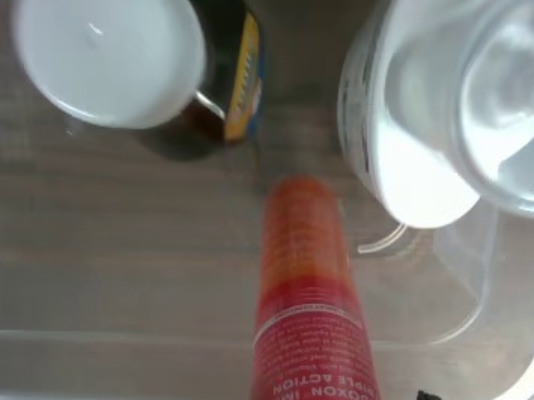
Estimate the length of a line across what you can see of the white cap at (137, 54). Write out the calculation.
Real size ≈ 3.3 cm
Edges: (18, 54), (205, 54)
Size in pixels = 205 − 18 = 187 px
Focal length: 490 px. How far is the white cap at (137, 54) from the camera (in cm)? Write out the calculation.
Depth = focal length × real size / size in pixels = 490 × 3.3 / 187 = 8.6 cm
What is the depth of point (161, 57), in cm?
8.9
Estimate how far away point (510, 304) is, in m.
0.23
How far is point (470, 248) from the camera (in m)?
0.22
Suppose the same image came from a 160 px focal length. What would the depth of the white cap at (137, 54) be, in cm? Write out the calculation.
Depth = focal length × real size / size in pixels = 160 × 3.3 / 187 = 2.8 cm
